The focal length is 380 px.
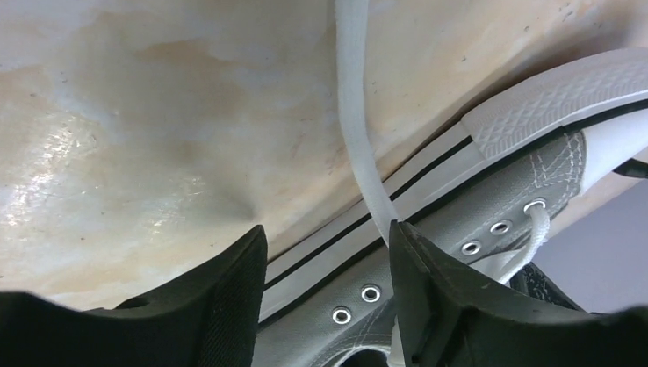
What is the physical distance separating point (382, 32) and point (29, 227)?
11.3 cm

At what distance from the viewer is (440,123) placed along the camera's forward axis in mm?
160

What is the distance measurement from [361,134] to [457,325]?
83 millimetres

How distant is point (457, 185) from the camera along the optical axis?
15.5 cm

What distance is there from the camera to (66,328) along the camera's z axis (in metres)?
0.037

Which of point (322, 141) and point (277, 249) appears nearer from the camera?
point (322, 141)

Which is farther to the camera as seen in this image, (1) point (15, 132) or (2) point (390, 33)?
(2) point (390, 33)

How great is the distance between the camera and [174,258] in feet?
0.506

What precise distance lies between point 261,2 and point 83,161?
0.197 ft

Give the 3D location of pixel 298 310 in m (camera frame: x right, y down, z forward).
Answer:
(-0.012, 0.060, 0.180)

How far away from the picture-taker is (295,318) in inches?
7.06

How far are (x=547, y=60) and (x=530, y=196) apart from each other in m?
0.059

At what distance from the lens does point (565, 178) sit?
0.147m

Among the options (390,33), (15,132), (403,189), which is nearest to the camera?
(15,132)

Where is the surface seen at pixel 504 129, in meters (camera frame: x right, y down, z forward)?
(0.070, -0.021, 0.145)

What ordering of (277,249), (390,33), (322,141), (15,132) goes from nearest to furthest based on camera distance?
(15,132)
(390,33)
(322,141)
(277,249)

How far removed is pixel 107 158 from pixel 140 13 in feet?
0.137

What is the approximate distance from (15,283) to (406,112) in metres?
0.145

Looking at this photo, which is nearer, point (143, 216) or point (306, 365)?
point (143, 216)

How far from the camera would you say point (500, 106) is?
0.147 meters

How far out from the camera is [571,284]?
0.622 metres

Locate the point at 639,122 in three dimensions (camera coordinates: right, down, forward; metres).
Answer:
(0.122, -0.024, 0.142)

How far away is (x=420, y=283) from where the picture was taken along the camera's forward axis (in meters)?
0.094
